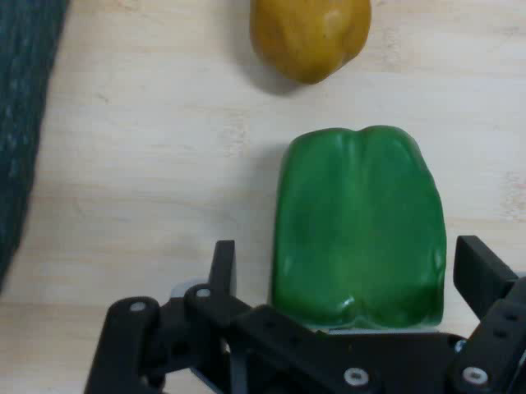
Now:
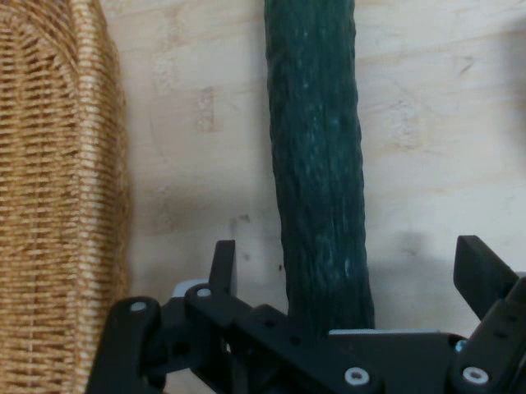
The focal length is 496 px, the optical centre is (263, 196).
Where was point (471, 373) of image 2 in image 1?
on the gripper
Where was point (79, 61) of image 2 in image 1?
out of view
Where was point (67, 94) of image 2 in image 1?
out of view
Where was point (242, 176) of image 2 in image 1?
out of view
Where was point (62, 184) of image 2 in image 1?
out of view
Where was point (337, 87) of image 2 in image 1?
out of view
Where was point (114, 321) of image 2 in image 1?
on the gripper
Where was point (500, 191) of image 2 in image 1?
[205, 56]
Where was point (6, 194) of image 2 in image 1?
out of view
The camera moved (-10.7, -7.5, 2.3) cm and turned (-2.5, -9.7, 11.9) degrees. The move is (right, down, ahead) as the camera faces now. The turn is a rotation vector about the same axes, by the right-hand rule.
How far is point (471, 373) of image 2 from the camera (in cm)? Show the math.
Match in image 1: it moves with the camera, so can't triangulate
Estimated depth ≈ 9.5 cm
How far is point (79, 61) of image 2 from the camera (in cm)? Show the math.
Match in image 1: out of view, so can't triangulate
Estimated depth ≈ 17.9 cm
